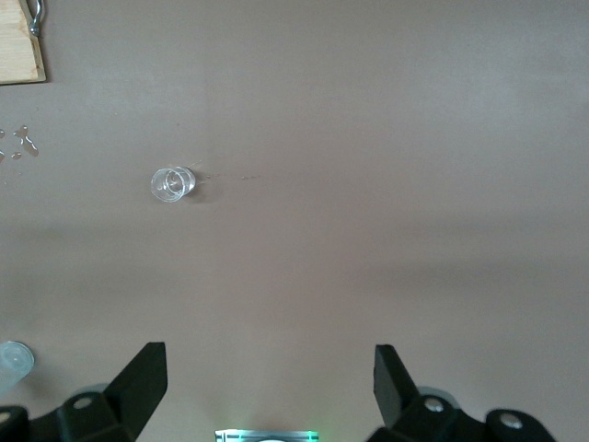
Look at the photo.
Of the bottle near x=14, y=360 and the surface at x=516, y=15, nearest the camera position is the surface at x=516, y=15.
The direct distance between the surface at x=516, y=15 and the surface at x=492, y=182 works out to 9 in.
distance from the surface at x=139, y=160 to the bottle near x=14, y=360 is roughly 17 in
A straight line from the surface at x=443, y=282 to the surface at x=440, y=214 would be 5 in long.
The estimated depth of the surface at x=97, y=129 from the camera is 22 in.
A string stretched from the surface at x=97, y=129 to the surface at x=82, y=160 would measure 2 in.
The surface at x=492, y=182 appears at a camera distance of 22 in.
